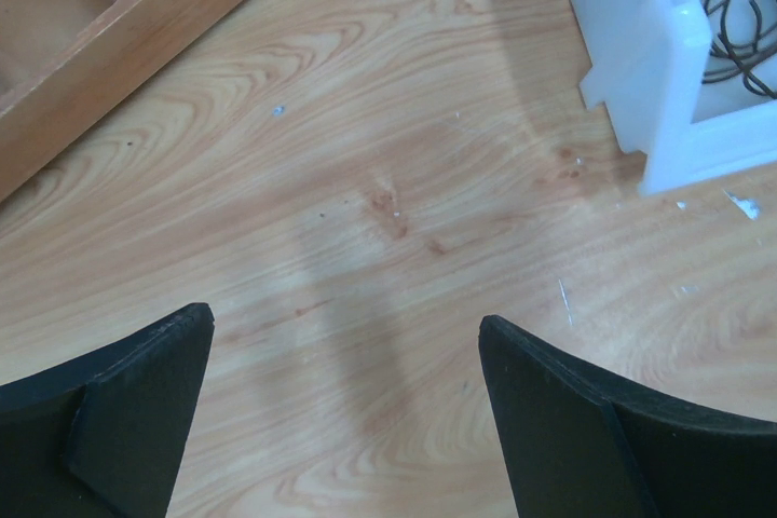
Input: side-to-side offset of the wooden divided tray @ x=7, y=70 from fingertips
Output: left by 18.3 cm
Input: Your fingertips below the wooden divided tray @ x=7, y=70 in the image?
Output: yes
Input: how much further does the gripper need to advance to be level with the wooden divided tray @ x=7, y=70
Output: around 15.0 cm
